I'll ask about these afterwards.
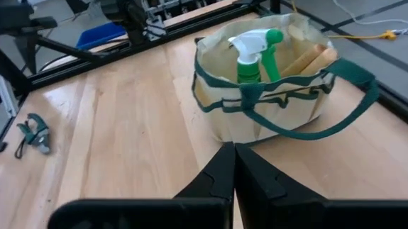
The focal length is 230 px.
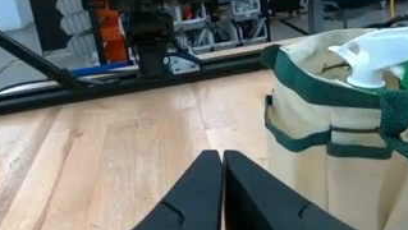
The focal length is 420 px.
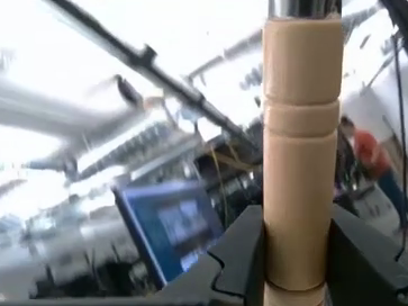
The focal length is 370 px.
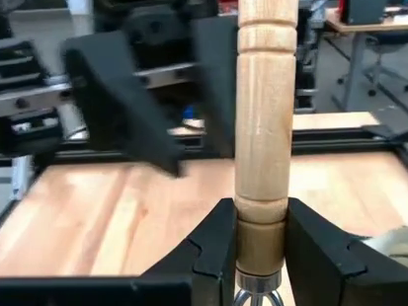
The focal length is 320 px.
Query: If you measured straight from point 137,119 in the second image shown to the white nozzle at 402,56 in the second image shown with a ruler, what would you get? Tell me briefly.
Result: Around 419 millimetres, point to point.
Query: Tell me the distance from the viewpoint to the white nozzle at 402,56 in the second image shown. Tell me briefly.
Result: Depth: 294 millimetres.
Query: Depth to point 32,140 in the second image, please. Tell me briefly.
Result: I'd say 613 millimetres.
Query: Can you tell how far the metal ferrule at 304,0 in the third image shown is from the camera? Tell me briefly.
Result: That's 66 millimetres.
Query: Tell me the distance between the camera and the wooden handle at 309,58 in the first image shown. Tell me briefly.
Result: About 280 millimetres from the camera.
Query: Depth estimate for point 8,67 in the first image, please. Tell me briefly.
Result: 636 millimetres, roughly.
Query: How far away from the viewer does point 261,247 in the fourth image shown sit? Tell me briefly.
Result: I'd say 96 millimetres.
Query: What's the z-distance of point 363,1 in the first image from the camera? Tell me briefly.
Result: Around 2306 millimetres.
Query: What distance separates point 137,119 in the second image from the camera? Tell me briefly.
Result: About 634 millimetres.
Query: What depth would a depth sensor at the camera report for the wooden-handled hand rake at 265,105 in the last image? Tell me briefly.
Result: Roughly 90 millimetres from the viewpoint.
